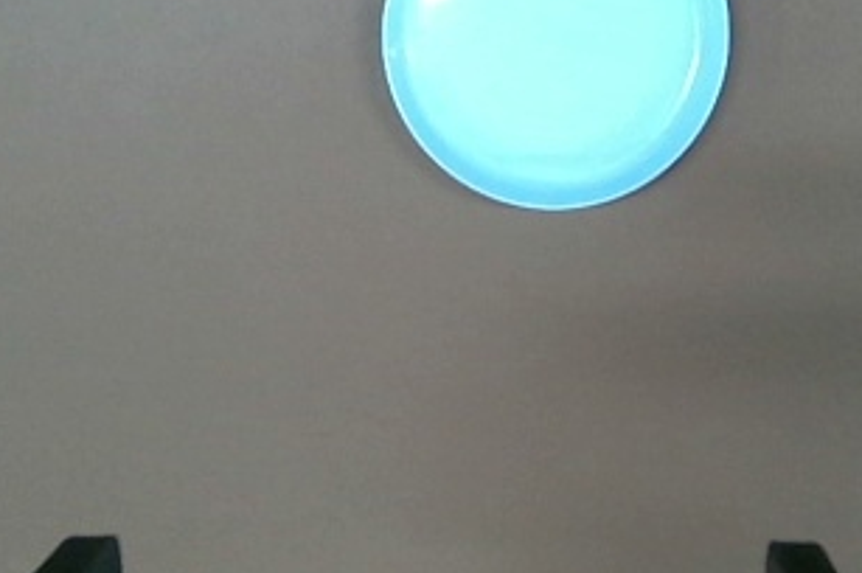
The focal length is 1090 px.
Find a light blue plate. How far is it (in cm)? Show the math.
Position in the image: (554, 9)
Opposite edges: (383, 35), (728, 35)
Span in pixels = 728 - 383 = 345 px
Real span ~ 18.6 cm
Depth = focal length * real span / span in pixels = 1090 * 18.6 / 345 = 58.8 cm
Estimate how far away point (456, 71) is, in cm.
59.5
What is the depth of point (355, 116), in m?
0.607
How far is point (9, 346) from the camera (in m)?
0.625
